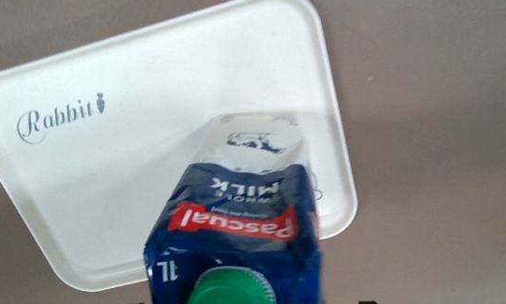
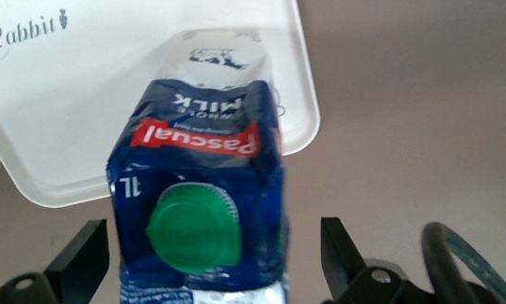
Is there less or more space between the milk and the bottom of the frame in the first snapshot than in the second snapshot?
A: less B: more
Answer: A
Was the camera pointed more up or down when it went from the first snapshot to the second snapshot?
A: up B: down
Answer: B
